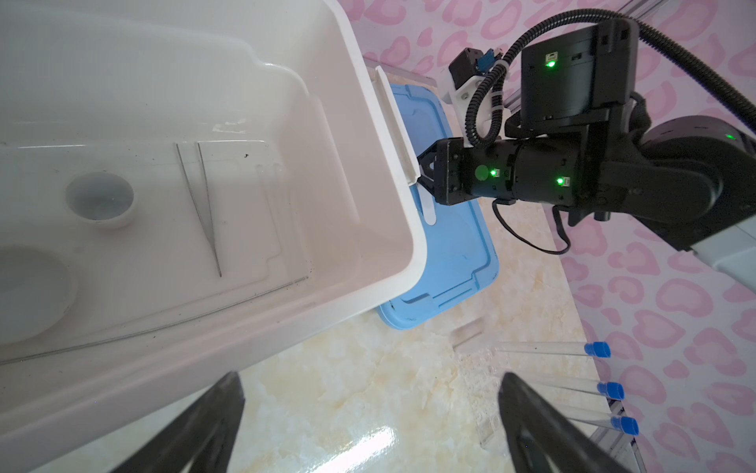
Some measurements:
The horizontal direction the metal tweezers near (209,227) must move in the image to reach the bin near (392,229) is right.
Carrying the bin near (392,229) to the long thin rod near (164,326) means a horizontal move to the left in the frame.
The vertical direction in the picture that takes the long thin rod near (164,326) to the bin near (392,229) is up.
